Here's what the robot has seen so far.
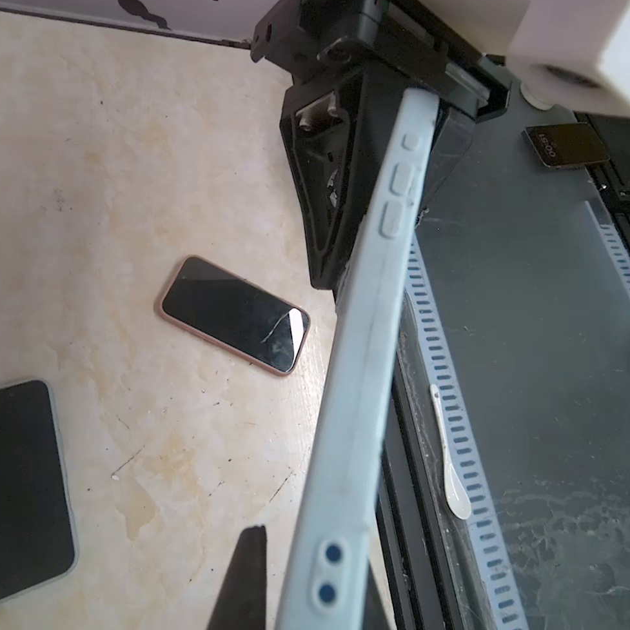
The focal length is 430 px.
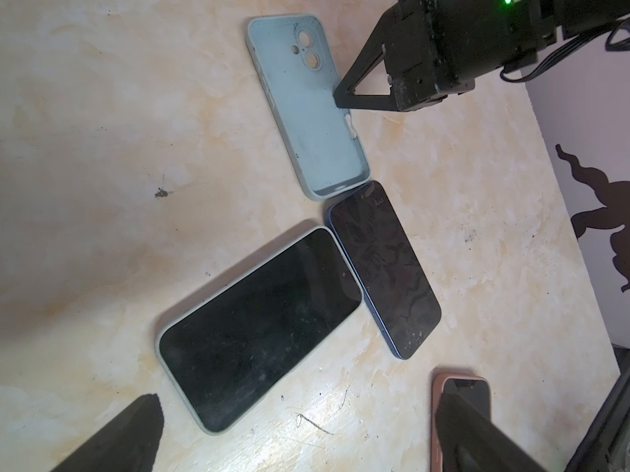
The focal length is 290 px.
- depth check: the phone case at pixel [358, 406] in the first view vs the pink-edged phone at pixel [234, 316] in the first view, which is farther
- the pink-edged phone
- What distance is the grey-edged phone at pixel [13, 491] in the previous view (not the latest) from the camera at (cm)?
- 34.5 cm
